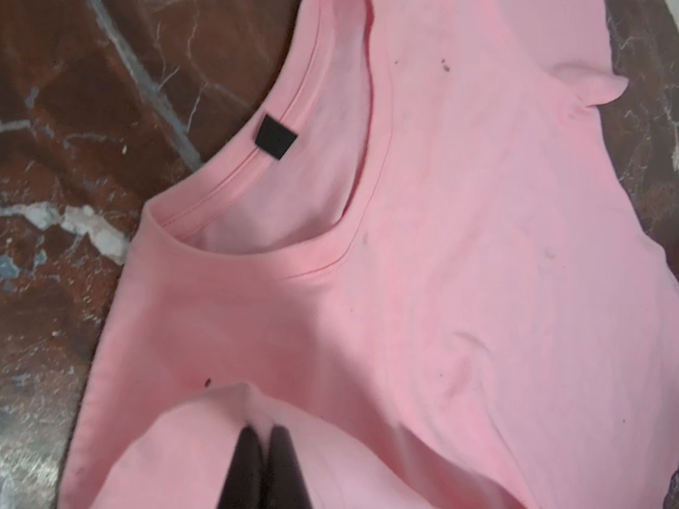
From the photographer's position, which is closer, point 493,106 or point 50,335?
point 50,335

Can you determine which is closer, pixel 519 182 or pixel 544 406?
pixel 519 182

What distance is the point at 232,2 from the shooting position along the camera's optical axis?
0.610 ft

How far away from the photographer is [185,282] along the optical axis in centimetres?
18.2

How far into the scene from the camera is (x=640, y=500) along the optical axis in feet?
1.63

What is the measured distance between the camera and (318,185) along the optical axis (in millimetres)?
220

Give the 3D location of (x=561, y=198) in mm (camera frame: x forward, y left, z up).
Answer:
(368, -176, 45)

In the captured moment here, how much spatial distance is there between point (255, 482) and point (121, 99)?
15.4 centimetres

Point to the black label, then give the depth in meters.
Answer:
(276,142), 0.200 meters

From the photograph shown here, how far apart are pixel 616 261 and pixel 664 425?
20.8cm

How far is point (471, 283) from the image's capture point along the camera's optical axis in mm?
308

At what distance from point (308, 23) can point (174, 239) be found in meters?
0.13

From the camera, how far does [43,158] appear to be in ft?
0.47

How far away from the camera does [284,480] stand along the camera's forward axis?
0.08 metres

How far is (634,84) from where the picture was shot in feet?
1.43

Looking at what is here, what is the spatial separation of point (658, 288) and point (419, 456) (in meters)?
0.35

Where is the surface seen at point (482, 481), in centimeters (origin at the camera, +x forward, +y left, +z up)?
(32.7, -9.7, -15.0)

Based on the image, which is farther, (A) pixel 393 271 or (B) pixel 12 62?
(A) pixel 393 271
